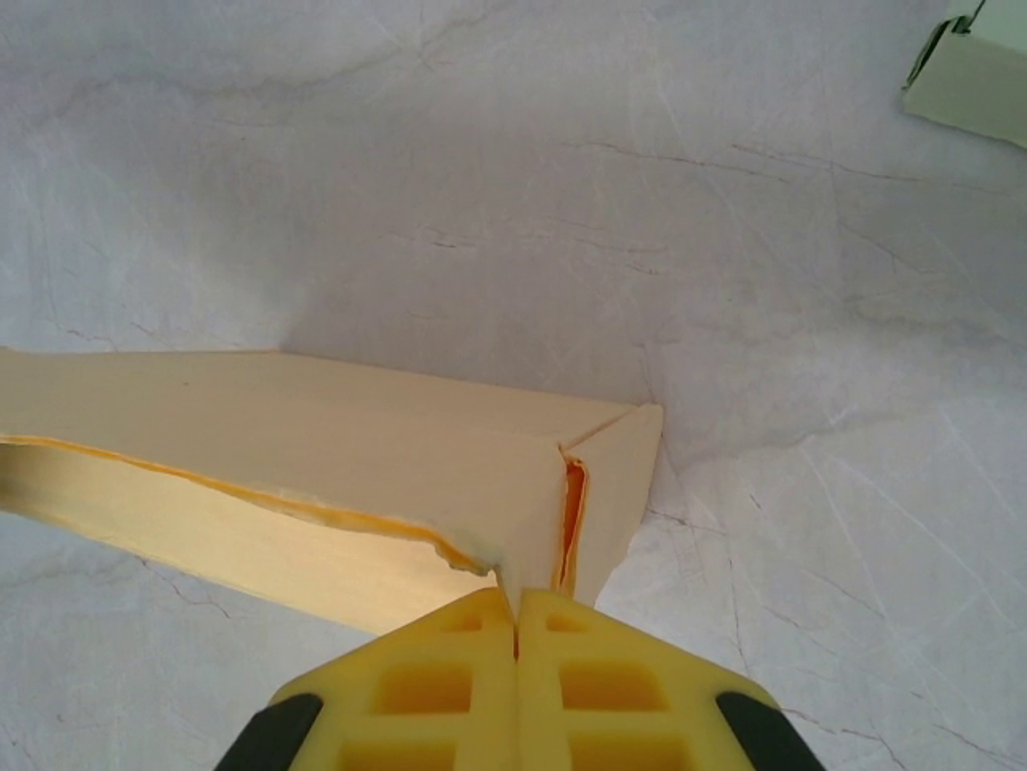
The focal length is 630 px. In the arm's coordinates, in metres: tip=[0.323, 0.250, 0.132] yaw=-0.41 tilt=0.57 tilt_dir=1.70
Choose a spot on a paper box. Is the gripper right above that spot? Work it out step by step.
Paper box: pixel (968, 79)
Going straight down, the gripper lands at: (619, 512)
Offset right in the picture ~ 0.088 m
Offset up in the picture ~ 0.110 m
Picture right, in the arm's axes = (cos(yaw), sin(yaw)) = (cos(-0.41), sin(-0.41)) = (0.917, -0.399)
Picture up, in the arm's axes = (-sin(yaw), cos(yaw)) = (0.399, 0.917)
Move = offset right * picture right + offset up * picture up = 0.088 * (0.917, -0.399) + 0.110 * (0.399, 0.917) = (0.125, 0.066) m
Goal = tip + move = (0.323, 0.250) + (0.125, 0.066) = (0.448, 0.316) m
Distance to move = sqrt(0.125**2 + 0.066**2) = 0.141 m
Lined up (within 0.02 m)? 0.141 >= 0.02, so no
